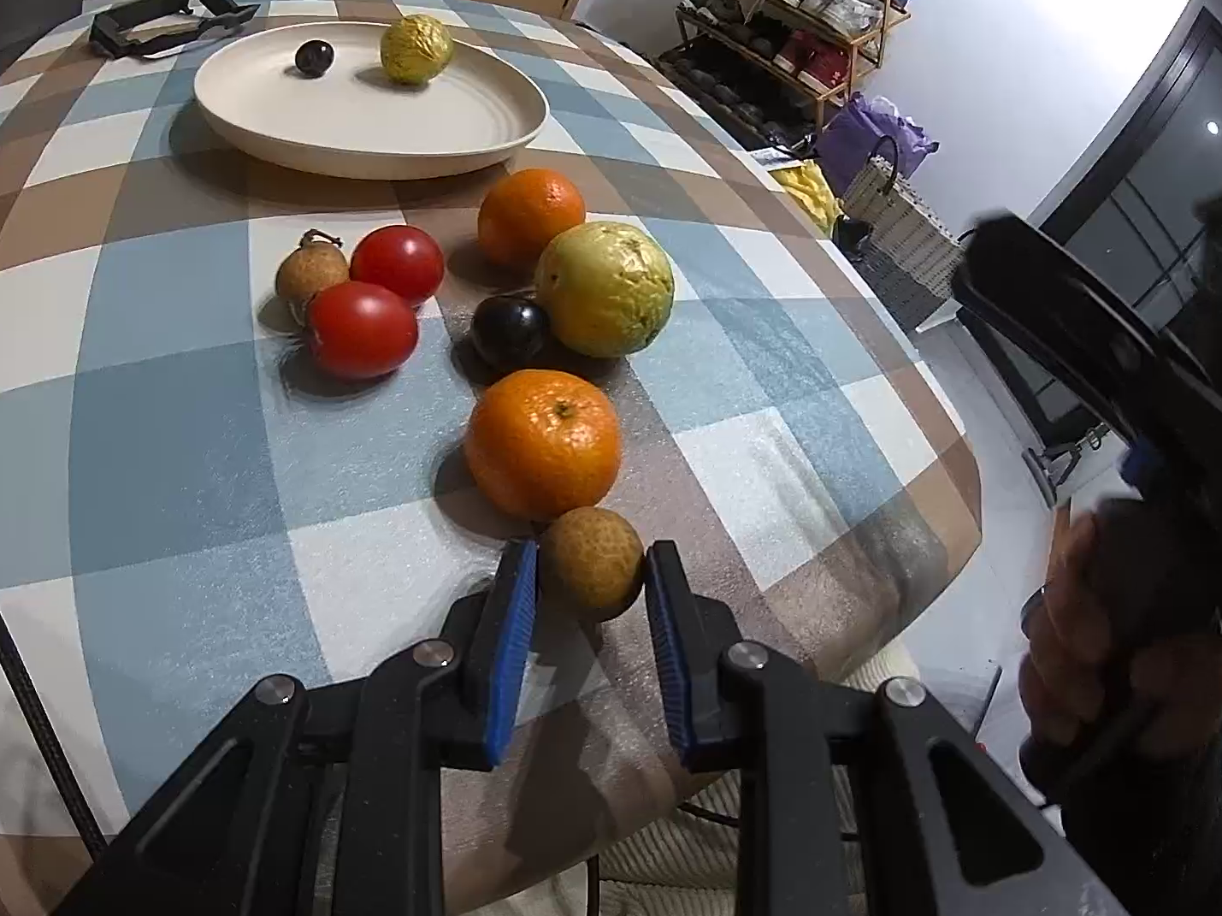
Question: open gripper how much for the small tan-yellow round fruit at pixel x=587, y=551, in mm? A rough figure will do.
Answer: The estimated width of the small tan-yellow round fruit at pixel x=587, y=551 is 25 mm.

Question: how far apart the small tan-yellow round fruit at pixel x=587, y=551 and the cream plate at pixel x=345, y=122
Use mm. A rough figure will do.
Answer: The cream plate at pixel x=345, y=122 lies at a distance from the small tan-yellow round fruit at pixel x=587, y=551 of about 246 mm.

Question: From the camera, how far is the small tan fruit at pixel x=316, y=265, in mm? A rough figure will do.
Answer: The range from the camera to the small tan fruit at pixel x=316, y=265 is 138 mm.

